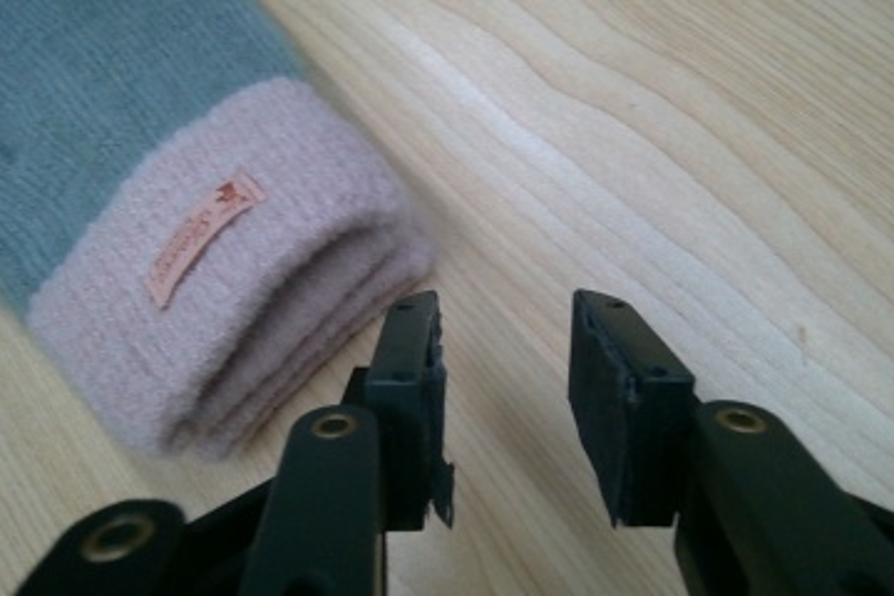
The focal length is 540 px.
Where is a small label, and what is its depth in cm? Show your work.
Pixel: (237, 194)
Endpoints: (149, 290), (253, 179)
Size in the image = √((253 − 149)² + (290 − 179)²) = 152 px
Actual size ≈ 3.1 cm
Distance from the camera = focal length × actual size ÷ size in the image = 540 × 3.1 ÷ 152 = 11.0 cm
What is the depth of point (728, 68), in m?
0.155
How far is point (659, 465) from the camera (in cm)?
7.4
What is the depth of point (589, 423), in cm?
9.0
